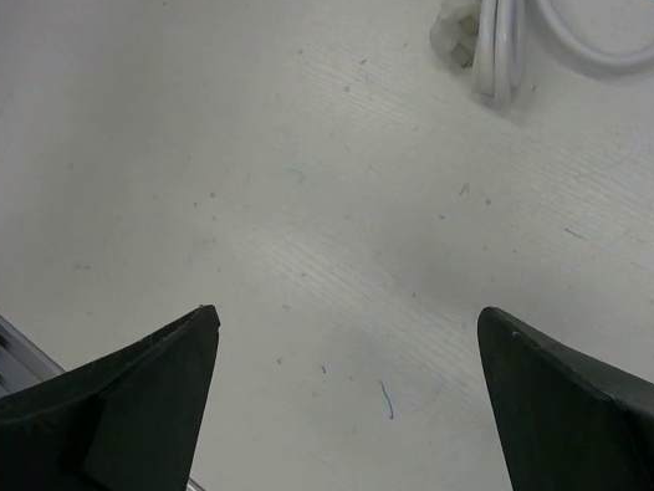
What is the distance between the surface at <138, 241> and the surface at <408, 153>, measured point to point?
20.9 centimeters
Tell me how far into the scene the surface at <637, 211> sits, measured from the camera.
24.4 centimeters
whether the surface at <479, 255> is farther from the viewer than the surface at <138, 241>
nope
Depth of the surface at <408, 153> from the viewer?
29.1 centimeters
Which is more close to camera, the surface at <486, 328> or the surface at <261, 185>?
the surface at <486, 328>
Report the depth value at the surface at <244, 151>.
33.4 centimeters
